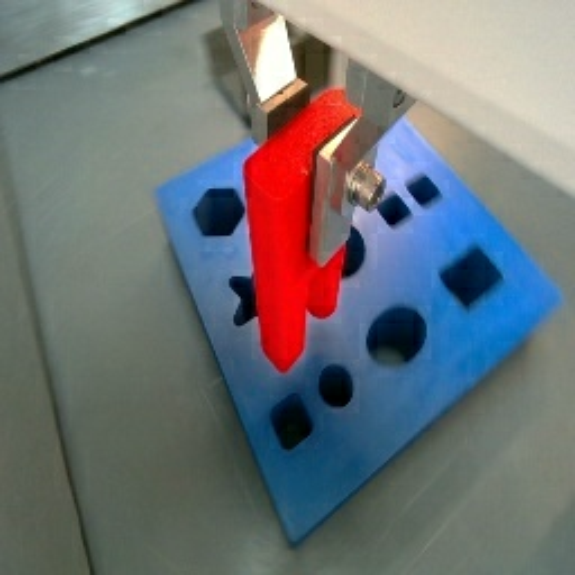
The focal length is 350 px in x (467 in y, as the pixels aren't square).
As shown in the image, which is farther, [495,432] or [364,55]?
[495,432]

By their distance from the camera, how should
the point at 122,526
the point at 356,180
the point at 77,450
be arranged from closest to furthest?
the point at 356,180, the point at 122,526, the point at 77,450

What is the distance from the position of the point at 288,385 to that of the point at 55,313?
220mm

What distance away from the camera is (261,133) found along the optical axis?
0.13m

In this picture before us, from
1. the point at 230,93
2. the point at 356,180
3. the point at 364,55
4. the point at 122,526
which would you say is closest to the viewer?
the point at 364,55

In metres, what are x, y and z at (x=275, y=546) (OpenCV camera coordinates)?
(-0.004, 0.128, 0.232)

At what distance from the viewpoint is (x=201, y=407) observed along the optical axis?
10.65 inches

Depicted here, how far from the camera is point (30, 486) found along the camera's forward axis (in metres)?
0.23

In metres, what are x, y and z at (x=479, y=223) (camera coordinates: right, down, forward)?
(0.158, -0.040, 0.278)

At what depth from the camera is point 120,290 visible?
31.4 centimetres

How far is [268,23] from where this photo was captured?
116mm

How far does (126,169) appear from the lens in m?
0.38

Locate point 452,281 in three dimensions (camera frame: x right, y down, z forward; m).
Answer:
(0.140, -0.005, 0.286)

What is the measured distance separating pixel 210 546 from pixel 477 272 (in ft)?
0.82

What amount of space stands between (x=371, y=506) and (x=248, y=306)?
0.464 feet

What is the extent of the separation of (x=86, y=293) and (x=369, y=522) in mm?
272

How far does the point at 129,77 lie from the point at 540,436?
20.24 inches

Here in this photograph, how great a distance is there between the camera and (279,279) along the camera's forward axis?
140 mm

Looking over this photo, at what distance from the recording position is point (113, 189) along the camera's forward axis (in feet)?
1.20

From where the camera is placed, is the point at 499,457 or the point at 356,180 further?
the point at 499,457

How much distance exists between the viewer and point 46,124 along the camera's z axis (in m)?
0.41

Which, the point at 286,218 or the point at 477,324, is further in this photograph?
the point at 477,324

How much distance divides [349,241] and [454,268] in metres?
0.08
